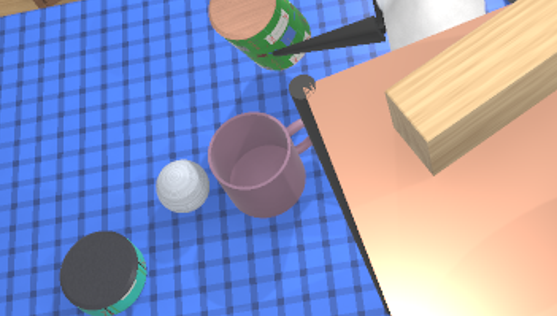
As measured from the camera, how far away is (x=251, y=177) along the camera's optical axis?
104.8 cm

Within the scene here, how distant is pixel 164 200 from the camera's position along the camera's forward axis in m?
1.02

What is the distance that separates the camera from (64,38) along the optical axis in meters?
1.19

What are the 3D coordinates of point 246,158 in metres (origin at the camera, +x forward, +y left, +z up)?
(1.059, 0.034, 0.000)

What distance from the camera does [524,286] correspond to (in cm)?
47.4

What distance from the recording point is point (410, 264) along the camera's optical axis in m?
0.49

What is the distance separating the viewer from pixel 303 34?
1.02 meters

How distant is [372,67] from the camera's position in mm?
543

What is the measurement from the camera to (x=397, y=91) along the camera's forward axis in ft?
1.59

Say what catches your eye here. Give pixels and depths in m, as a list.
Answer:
- can [257,19]: 0.945 m
- mug [256,161]: 1.055 m
